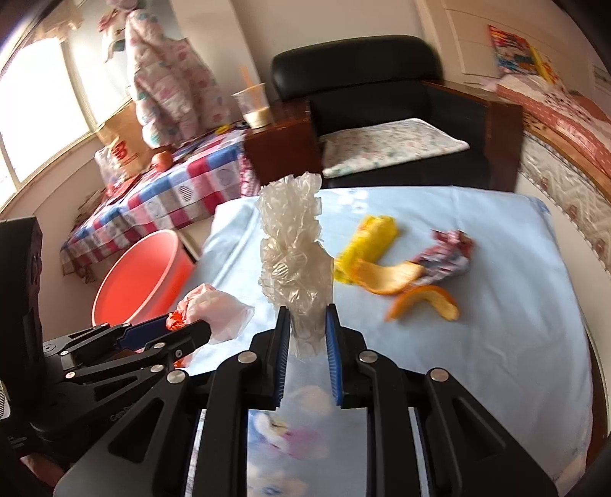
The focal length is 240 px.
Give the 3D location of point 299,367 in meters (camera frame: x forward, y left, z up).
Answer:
(0.193, 0.006, -0.103)

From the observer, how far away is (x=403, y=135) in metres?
0.69

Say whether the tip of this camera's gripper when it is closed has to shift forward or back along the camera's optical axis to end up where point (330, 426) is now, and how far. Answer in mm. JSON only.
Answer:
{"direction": "forward", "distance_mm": 19}

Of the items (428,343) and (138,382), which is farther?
(428,343)

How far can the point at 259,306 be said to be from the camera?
25.3 centimetres

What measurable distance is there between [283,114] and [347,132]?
268 mm

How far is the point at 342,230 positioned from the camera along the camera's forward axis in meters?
0.30

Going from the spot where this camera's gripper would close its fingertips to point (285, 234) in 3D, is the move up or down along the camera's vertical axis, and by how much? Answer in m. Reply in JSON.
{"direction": "up", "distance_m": 0.045}

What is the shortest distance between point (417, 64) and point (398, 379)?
1254 millimetres

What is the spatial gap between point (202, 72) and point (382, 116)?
2.749 ft

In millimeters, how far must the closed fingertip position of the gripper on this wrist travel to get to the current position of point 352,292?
114

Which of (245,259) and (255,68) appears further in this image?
(255,68)

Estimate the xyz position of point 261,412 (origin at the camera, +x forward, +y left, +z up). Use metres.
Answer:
(0.168, 0.039, -0.140)

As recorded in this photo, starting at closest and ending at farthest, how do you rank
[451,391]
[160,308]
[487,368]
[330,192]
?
[451,391] → [487,368] → [160,308] → [330,192]

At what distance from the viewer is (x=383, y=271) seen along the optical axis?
230 millimetres

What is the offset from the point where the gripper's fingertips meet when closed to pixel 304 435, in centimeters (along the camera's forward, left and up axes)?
(1.7, 0.3, -11.0)

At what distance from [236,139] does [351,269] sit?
62.4cm

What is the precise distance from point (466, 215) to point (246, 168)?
1.812 ft

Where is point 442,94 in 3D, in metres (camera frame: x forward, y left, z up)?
(0.665, -0.541, 0.629)

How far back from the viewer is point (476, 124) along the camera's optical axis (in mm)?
534

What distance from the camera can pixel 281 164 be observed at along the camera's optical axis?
59.8 cm

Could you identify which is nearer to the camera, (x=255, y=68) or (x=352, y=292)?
(x=352, y=292)

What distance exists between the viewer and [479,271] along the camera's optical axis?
19.9 centimetres

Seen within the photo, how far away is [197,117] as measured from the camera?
2.947 feet

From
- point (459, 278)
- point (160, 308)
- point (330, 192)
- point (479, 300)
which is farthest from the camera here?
point (330, 192)

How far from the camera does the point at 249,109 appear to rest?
55.5cm

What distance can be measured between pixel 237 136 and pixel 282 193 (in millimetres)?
687
